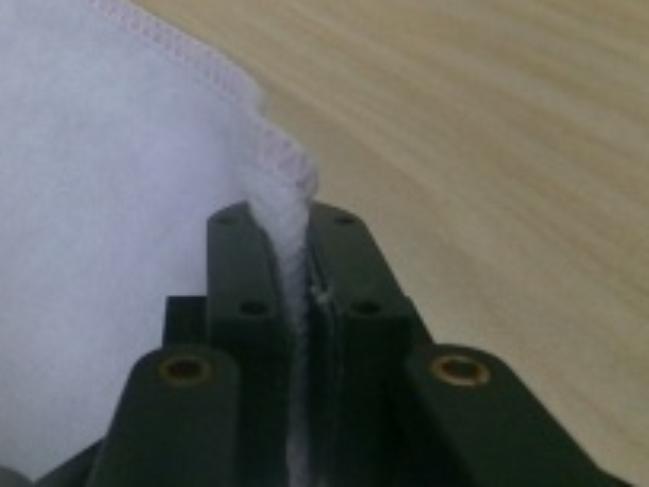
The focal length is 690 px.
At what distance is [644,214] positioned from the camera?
0.405 feet

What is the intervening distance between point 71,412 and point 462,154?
79 millimetres

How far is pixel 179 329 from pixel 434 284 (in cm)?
5.0

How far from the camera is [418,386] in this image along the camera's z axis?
0.229 feet

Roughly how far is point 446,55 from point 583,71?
0.081 ft

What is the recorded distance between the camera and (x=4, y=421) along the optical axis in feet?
0.302

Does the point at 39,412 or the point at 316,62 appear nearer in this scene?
the point at 39,412

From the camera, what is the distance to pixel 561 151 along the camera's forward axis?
0.420 feet

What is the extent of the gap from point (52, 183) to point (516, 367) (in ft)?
0.262

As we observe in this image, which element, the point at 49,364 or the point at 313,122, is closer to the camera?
the point at 49,364

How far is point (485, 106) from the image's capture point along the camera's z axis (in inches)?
5.18

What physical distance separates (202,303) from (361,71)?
0.068 meters

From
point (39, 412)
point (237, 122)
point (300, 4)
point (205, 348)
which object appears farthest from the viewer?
point (300, 4)

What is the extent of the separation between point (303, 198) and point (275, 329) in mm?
34

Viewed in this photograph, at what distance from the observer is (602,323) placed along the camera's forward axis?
4.55 inches

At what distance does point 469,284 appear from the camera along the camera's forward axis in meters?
0.118

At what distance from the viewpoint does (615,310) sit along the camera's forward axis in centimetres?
11.6

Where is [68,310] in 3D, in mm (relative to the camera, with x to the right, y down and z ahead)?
(-38, 10, 98)

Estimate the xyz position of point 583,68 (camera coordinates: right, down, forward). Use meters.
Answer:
(0.047, -0.033, 0.135)

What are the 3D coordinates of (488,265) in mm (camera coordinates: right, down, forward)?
(26, 4, 119)

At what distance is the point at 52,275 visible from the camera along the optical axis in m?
0.101

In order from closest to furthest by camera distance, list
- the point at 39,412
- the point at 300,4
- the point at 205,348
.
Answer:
1. the point at 205,348
2. the point at 39,412
3. the point at 300,4

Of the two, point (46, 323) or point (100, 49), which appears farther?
point (100, 49)
